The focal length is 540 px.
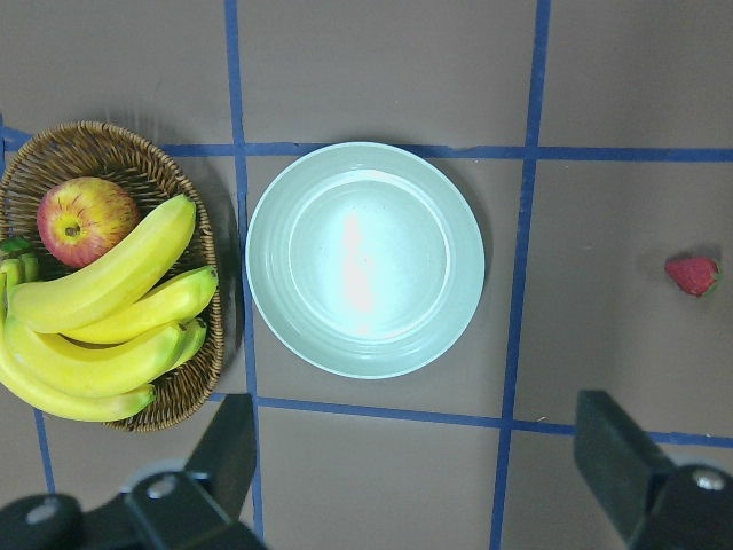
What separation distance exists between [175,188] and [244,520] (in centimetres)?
34.8

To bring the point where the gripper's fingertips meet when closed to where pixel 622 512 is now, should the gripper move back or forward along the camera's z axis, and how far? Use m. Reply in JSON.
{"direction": "back", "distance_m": 0.043}

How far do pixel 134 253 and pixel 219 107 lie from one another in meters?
0.141

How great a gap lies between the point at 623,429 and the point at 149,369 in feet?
1.280

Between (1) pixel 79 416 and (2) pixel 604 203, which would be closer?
(2) pixel 604 203

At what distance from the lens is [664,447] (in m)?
0.461

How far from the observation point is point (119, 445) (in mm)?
557

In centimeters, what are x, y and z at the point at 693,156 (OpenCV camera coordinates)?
(23.7, -8.7, 39.8)

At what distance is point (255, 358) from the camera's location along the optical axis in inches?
19.79

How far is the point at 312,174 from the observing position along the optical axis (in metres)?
0.431

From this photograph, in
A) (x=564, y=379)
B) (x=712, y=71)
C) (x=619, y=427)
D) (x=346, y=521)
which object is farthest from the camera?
(x=346, y=521)

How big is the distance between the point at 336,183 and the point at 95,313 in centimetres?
21.2

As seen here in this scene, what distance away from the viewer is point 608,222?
0.420 m

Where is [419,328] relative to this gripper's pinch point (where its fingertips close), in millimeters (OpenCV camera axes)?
(26, 8, 296)

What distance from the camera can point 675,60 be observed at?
0.384 m

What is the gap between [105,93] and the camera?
0.461m

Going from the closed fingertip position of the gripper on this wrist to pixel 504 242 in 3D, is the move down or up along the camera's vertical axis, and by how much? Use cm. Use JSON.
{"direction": "up", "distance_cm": 6.4}

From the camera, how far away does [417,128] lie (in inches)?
16.76

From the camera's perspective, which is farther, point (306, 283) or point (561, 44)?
point (306, 283)

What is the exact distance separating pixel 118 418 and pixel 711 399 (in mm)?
504

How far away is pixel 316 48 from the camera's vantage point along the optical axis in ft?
1.386

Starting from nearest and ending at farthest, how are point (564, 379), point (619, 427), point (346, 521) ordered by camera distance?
1. point (619, 427)
2. point (564, 379)
3. point (346, 521)

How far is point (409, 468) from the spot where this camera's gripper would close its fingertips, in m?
0.378

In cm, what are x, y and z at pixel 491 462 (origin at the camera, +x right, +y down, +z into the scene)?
(10.7, 17.4, 49.2)

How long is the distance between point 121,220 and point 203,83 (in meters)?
0.131

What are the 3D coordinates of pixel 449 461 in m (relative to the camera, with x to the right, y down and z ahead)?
(0.069, 0.175, 0.499)

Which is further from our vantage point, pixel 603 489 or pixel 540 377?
pixel 540 377
